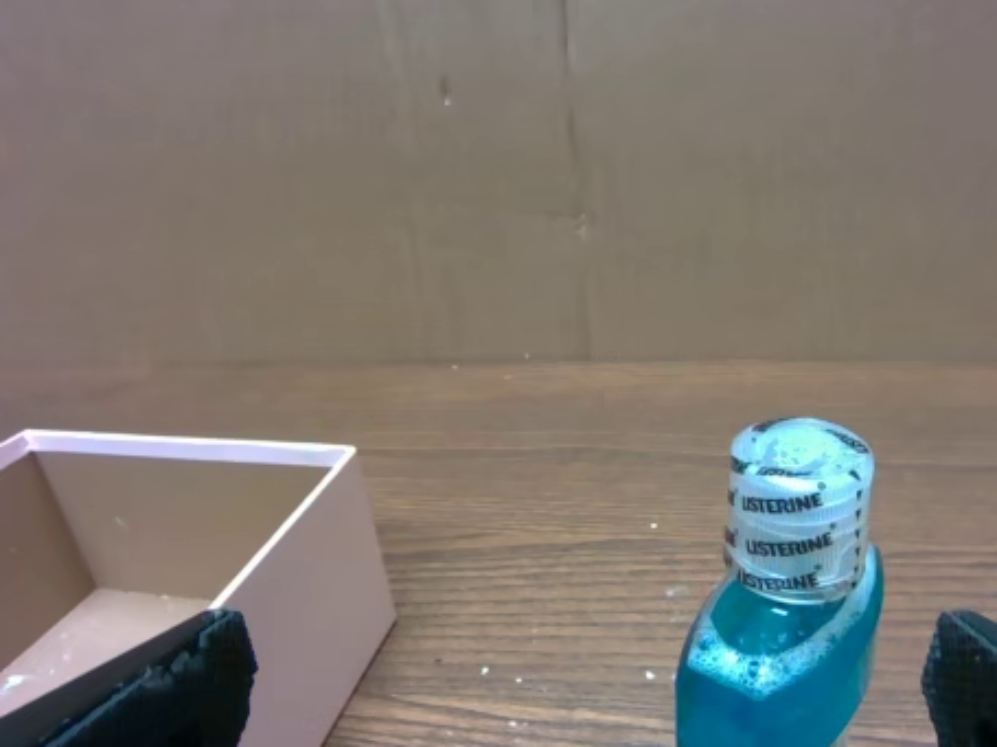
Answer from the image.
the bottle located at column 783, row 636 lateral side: right
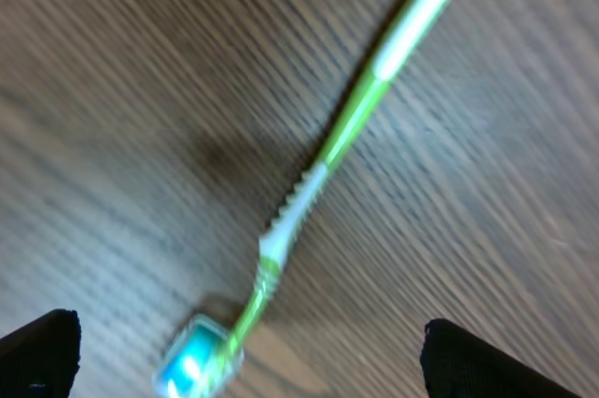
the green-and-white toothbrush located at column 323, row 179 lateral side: right
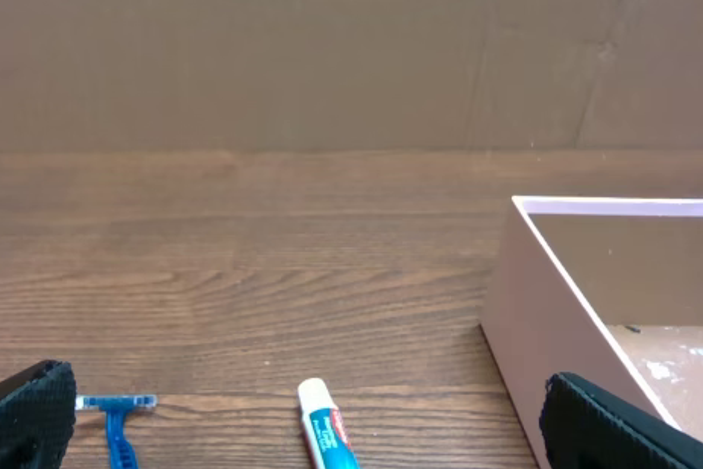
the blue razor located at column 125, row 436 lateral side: left
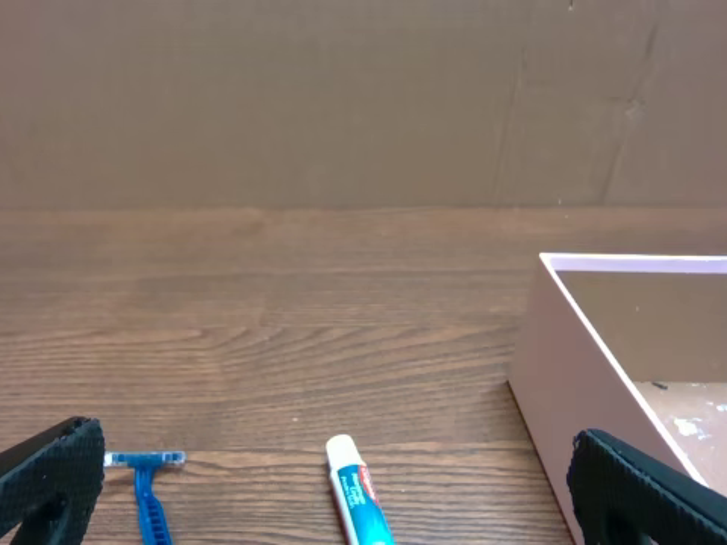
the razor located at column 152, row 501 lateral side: left
